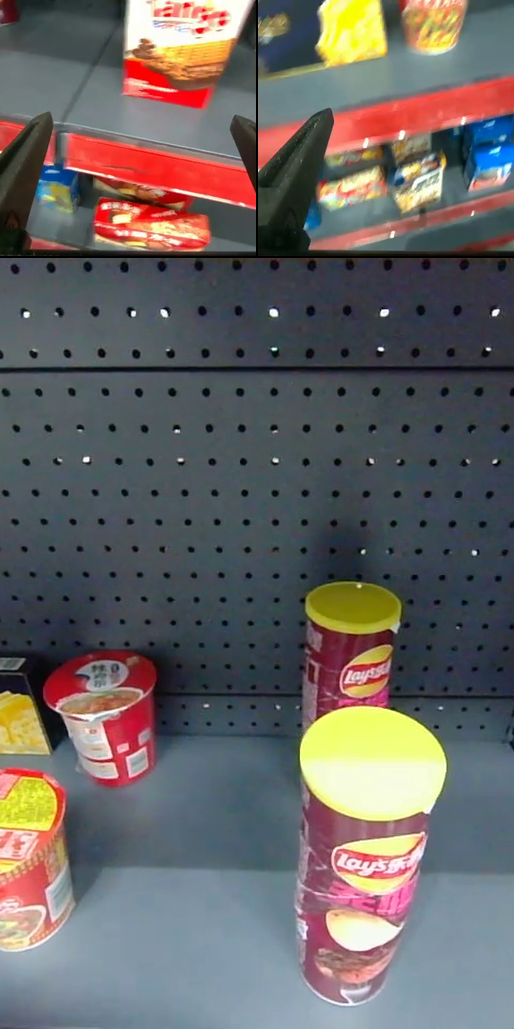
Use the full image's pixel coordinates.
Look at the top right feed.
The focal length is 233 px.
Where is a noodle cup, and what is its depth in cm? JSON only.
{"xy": [434, 26], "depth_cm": 24.5}
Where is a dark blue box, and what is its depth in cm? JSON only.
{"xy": [299, 35], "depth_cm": 23.4}
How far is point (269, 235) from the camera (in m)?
0.064
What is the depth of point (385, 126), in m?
0.245
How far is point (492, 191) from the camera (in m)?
0.604
